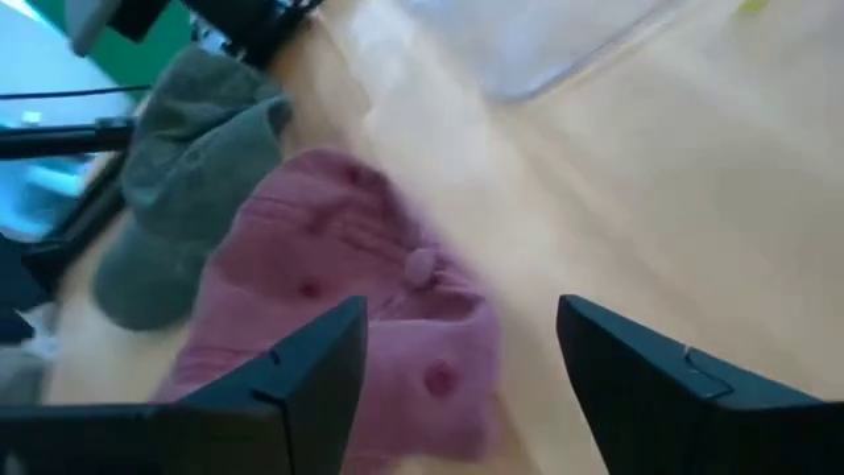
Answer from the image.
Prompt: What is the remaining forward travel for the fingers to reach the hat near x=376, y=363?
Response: 0.029 m

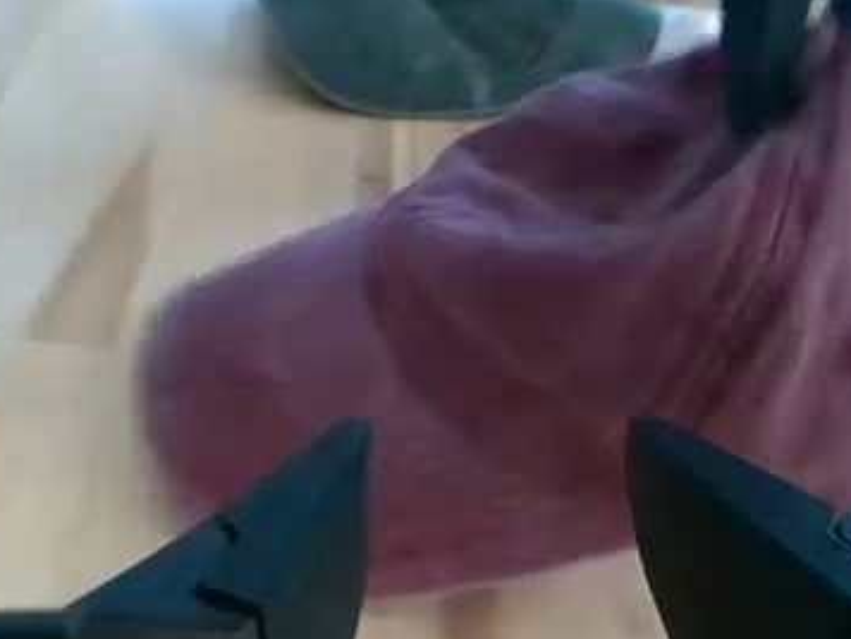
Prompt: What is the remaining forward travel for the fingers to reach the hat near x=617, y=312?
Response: 0.055 m

